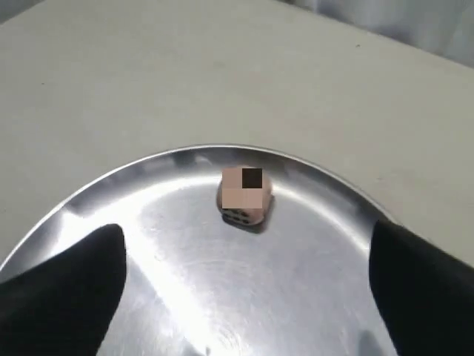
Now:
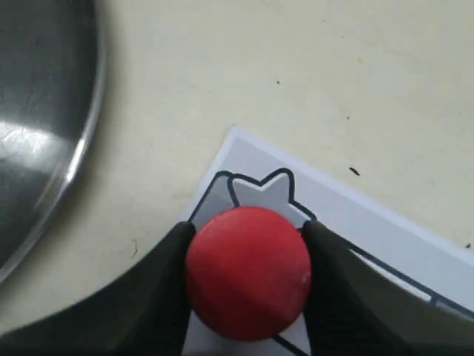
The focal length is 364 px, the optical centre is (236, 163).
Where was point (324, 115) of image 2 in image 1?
out of view
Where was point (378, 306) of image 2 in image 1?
on the gripper
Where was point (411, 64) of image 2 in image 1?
out of view
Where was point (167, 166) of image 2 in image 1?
out of view
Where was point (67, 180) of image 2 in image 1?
out of view
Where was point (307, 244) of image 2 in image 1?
on the gripper
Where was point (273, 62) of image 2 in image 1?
out of view
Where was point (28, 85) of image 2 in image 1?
out of view
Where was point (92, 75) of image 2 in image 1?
out of view
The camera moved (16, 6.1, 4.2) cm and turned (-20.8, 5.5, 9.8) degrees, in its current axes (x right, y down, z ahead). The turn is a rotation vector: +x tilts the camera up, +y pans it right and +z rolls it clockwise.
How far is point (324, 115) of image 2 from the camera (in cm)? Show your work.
Same point in image 1: out of view, so can't triangulate
Estimated depth ≈ 16.3 cm
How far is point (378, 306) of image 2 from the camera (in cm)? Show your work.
Same point in image 1: it moves with the camera, so can't triangulate
Estimated depth ≈ 6.8 cm
